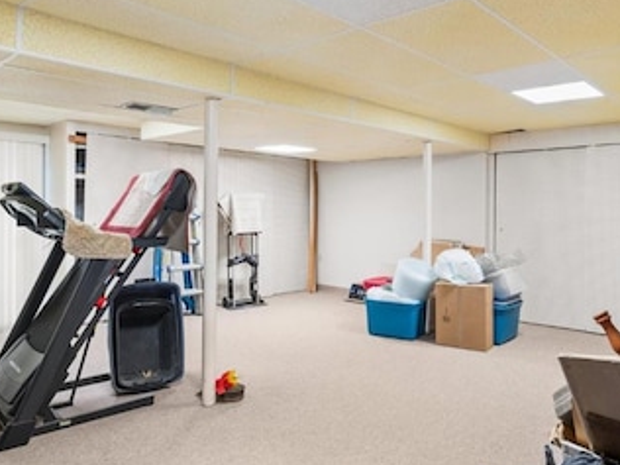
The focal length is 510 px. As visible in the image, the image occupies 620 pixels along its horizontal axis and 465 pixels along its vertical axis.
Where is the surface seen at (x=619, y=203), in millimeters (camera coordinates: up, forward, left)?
(312, 5079, -3226)

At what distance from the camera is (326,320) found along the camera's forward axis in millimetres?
5928

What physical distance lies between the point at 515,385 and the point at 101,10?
3.48 m

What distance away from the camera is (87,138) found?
227 inches

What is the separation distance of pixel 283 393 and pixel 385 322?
179cm

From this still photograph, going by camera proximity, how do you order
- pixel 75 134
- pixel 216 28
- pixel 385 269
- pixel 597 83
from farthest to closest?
1. pixel 385 269
2. pixel 75 134
3. pixel 597 83
4. pixel 216 28

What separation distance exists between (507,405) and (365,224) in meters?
4.49

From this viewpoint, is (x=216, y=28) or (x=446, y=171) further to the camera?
(x=446, y=171)

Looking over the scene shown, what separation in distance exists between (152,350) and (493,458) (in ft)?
7.61

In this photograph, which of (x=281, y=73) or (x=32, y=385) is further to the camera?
(x=281, y=73)

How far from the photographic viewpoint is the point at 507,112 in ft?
15.4

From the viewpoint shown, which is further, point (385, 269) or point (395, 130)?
point (385, 269)

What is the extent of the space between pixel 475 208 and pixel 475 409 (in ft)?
11.6

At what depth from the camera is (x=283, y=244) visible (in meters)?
7.85

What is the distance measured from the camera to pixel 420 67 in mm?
3324

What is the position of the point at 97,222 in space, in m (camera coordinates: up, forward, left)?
(0.12, 5.88, 2.31)

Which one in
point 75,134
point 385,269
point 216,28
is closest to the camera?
point 216,28

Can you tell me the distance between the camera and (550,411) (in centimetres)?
313

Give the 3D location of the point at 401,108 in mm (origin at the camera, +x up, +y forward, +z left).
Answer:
(1166, 4722, -876)

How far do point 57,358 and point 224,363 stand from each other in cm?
157

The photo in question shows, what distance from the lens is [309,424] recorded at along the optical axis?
10.00ft

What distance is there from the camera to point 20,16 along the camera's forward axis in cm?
254

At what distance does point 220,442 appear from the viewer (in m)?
2.84
